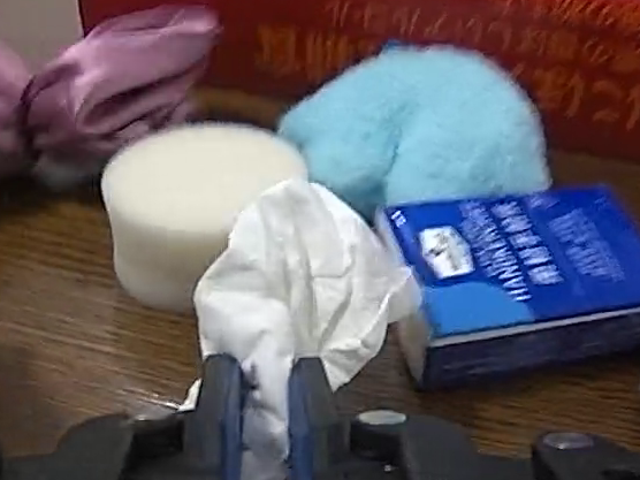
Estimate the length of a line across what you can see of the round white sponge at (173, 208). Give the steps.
Real span ≈ 6.2 cm
Endpoints: (116, 275), (247, 124)
Span in pixels = √((247 − 116)² + (275 − 124)²) = 200 px
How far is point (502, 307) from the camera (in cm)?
20.4
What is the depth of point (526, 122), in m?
0.268
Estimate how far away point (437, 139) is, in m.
0.263
